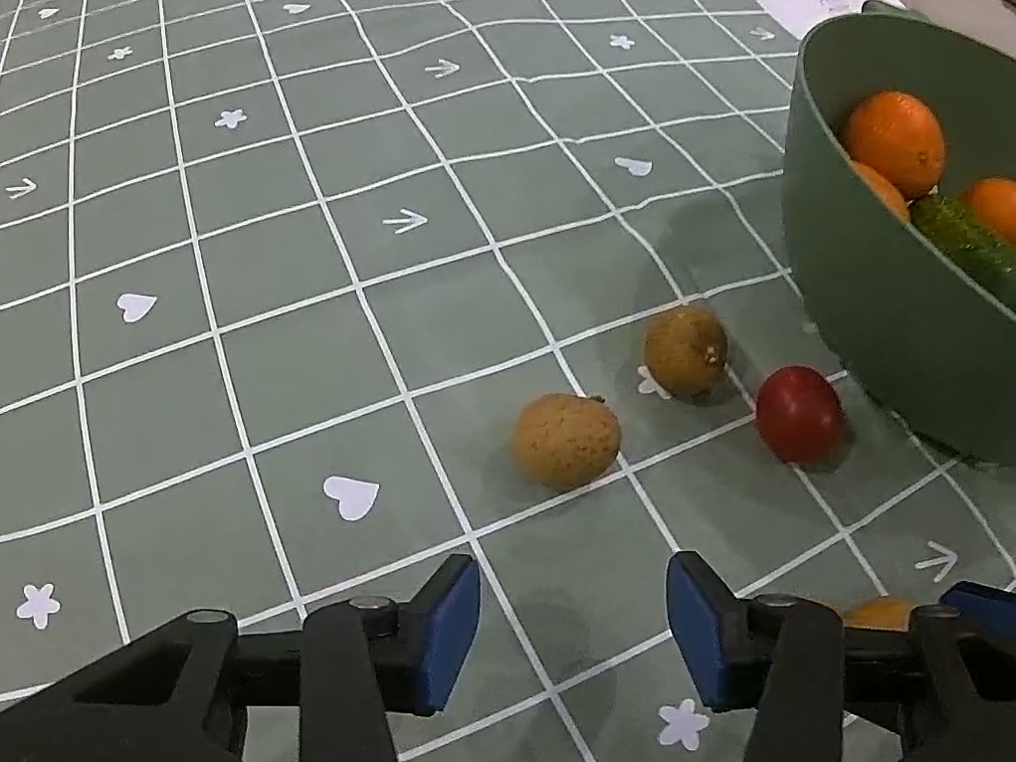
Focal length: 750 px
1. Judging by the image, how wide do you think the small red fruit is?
I'd put it at 2.6 centimeters.
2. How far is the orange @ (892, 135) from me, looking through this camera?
Looks like 26.0 centimeters.
